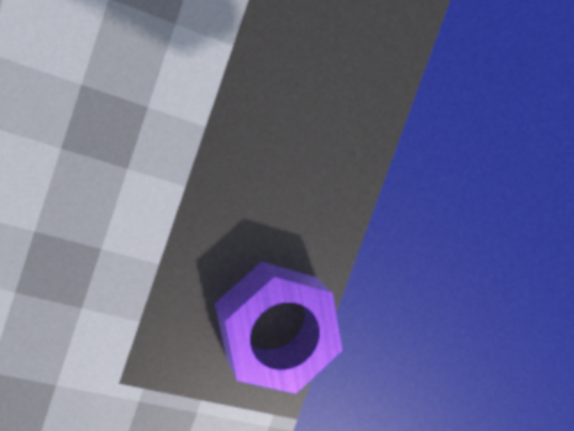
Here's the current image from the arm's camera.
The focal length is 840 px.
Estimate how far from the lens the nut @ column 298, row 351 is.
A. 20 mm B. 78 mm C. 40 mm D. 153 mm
D.
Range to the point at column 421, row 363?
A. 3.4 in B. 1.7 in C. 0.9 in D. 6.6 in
D.
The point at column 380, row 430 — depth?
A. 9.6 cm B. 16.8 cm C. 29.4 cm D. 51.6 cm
B.
